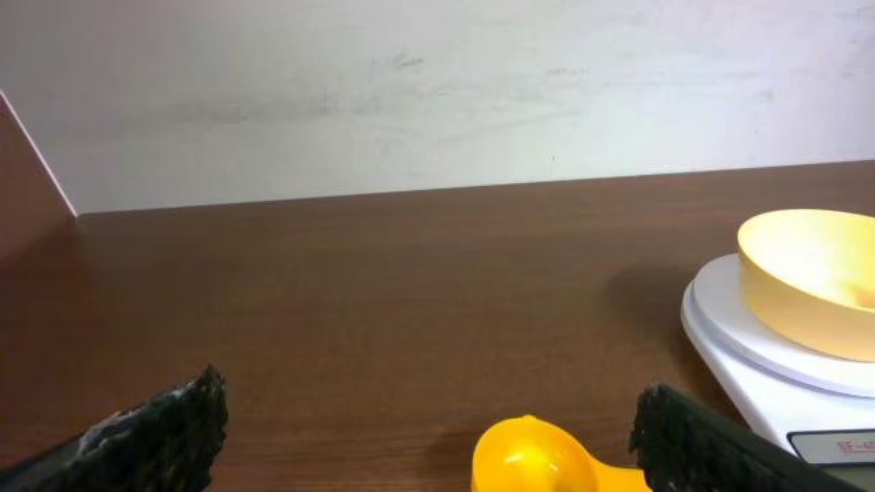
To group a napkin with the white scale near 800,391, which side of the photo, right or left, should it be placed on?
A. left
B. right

B.

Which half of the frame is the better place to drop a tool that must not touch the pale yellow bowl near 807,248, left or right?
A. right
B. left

B.

